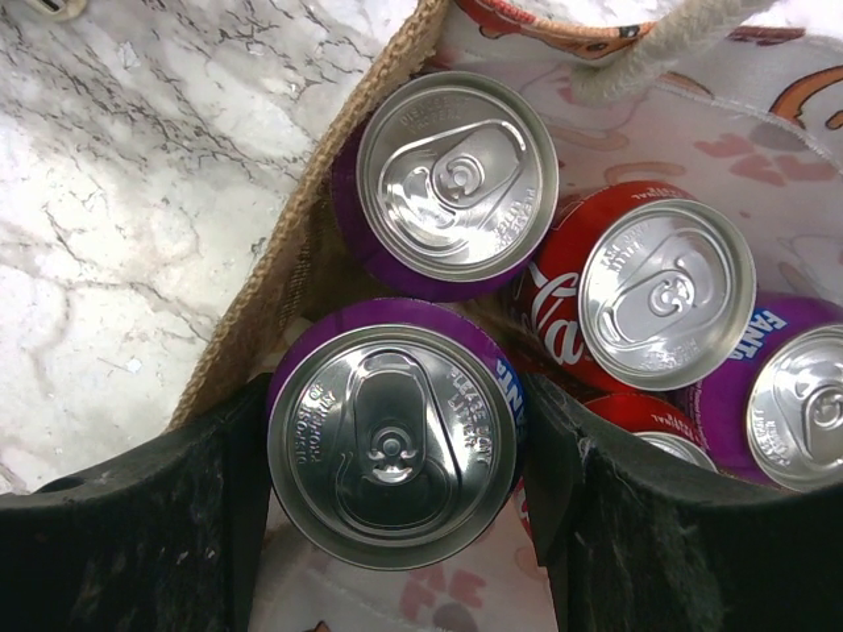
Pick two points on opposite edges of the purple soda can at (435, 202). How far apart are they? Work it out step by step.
True size: about 5.7 cm
Edge pixels: (368, 270), (531, 107)
Apparent size = sqrt((531 - 368)^2 + (270 - 107)^2) = 231 px
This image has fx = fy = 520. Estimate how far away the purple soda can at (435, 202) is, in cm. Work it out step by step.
Depth = focal length * true size / apparent size = 520 * 5.7 / 231 = 12.8 cm
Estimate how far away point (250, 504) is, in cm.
11.2
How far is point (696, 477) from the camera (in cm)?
7.5
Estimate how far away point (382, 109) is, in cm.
12.2
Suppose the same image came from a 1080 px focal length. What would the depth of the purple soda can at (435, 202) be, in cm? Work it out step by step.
Depth = focal length * true size / apparent size = 1080 * 5.7 / 231 = 26.6 cm
